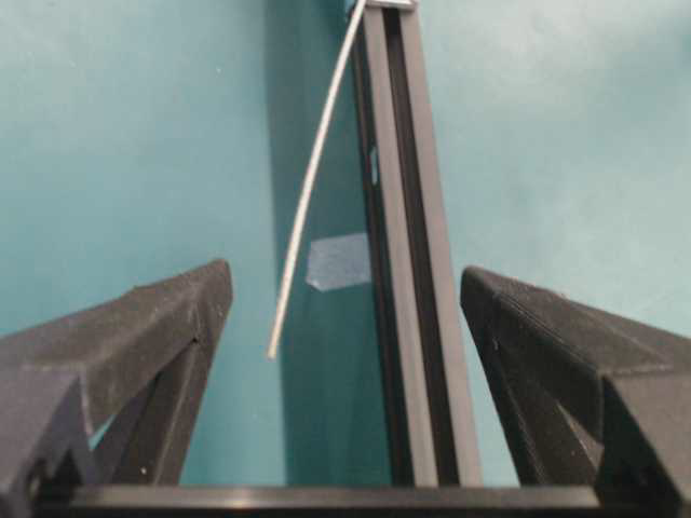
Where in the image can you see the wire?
(310, 180)

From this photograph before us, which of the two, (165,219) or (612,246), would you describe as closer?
(165,219)

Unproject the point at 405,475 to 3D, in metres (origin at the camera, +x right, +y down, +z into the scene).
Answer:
(0.019, 0.058, 0.182)

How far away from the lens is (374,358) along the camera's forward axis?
0.727 ft

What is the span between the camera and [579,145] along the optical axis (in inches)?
10.76

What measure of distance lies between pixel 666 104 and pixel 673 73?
0.018 meters

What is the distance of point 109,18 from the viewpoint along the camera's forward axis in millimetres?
243

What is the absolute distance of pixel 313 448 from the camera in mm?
208

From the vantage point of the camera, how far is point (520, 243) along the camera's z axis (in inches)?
9.87

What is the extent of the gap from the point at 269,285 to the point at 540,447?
0.407 ft

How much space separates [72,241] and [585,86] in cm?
21.0

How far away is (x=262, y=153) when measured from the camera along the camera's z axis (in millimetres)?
239

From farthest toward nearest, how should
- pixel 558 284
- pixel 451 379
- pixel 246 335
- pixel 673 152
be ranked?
pixel 673 152 > pixel 558 284 > pixel 246 335 > pixel 451 379

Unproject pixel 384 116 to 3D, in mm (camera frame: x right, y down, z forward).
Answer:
(16, -43, 212)

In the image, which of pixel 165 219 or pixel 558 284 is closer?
pixel 165 219

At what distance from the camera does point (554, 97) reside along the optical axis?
0.915ft

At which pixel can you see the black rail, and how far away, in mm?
(404, 270), 197 mm

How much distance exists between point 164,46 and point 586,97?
0.169 metres

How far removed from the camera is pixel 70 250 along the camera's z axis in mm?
212
